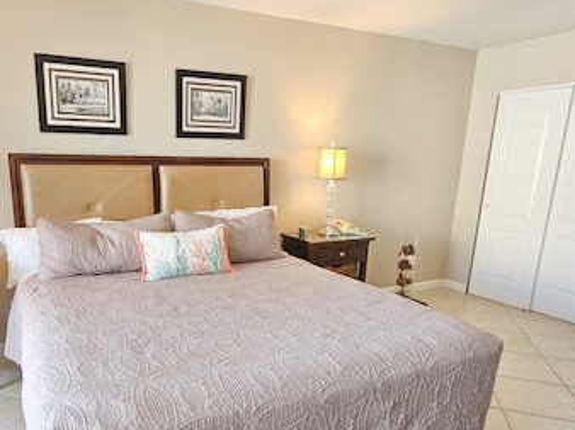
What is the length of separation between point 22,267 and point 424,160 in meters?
3.74

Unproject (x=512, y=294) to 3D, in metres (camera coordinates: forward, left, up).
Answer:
(4.48, -2.08, -0.80)

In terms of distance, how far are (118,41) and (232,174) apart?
121cm

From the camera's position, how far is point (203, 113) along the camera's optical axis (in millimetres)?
3246

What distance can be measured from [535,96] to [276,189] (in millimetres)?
2440

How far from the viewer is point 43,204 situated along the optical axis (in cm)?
258

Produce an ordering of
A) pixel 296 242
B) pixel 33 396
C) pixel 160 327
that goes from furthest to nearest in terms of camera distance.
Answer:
pixel 296 242 → pixel 160 327 → pixel 33 396

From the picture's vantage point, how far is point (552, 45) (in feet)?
13.8

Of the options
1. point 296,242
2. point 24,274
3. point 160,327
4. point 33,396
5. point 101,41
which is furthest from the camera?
point 296,242

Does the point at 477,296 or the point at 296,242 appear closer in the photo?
the point at 296,242

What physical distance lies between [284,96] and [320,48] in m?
0.51

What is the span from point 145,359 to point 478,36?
4.04 meters

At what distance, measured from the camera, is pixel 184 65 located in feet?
10.3

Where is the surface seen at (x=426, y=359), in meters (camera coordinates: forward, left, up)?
(1.70, -0.51, -0.56)

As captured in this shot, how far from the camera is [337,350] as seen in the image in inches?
64.2

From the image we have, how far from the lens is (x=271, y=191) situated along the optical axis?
3.72 meters

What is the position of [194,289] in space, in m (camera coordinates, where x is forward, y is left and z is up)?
(2.21, 0.51, -0.40)

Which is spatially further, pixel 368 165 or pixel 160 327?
pixel 368 165

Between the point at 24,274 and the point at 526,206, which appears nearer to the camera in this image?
the point at 24,274

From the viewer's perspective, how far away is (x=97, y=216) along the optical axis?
9.07 feet

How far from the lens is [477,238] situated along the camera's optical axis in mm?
4747

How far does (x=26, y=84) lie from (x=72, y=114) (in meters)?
0.32

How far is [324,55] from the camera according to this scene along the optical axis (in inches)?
150
